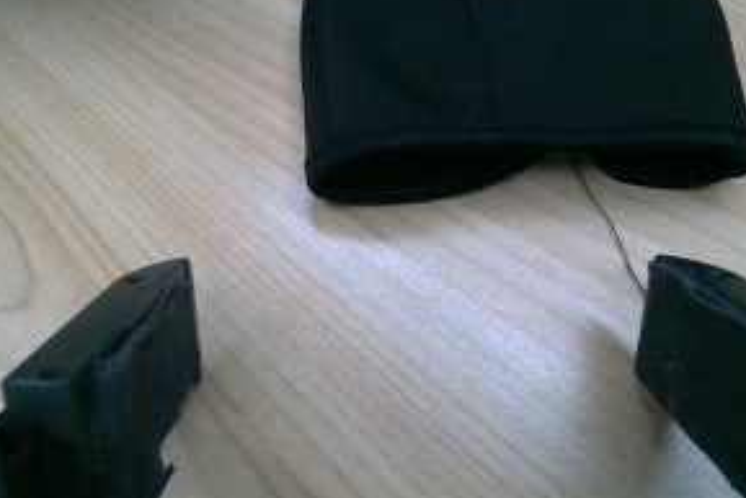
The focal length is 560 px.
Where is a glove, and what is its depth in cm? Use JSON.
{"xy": [499, 50], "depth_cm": 11.9}
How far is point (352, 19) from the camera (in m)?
0.13
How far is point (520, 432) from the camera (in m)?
0.10
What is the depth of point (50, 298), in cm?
10.8
